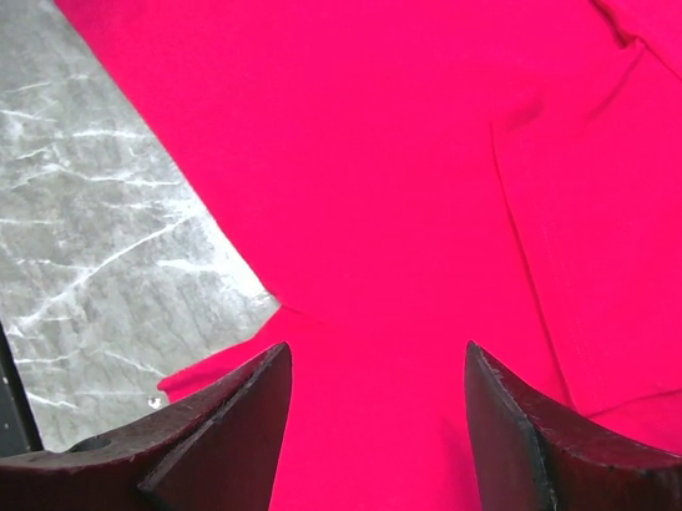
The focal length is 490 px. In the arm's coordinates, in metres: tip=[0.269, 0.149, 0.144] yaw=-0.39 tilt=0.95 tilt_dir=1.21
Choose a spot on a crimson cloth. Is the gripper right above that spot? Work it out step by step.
Crimson cloth: at (539, 180)
Spot straight below the gripper: (394, 345)
Gap right in the picture ≈ 0.083 m
Gap up in the picture ≈ 0.095 m
Picture right, in the arm's axes = (cos(yaw), sin(yaw)) = (cos(-0.39), sin(-0.39)) = (0.925, -0.380)
Picture up, in the arm's axes = (-sin(yaw), cos(yaw)) = (0.380, 0.925)
Move = gap right × picture right + gap up × picture up = 0.083 × (0.925, -0.380) + 0.095 × (0.380, 0.925) = (0.113, 0.056) m
Goal = tip + move = (0.269, 0.149) + (0.113, 0.056) = (0.382, 0.205) m
Distance to move = √(0.113² + 0.056²) = 0.126 m
Lined up (within 0.02 m)? 0.126 ≥ 0.02, so no
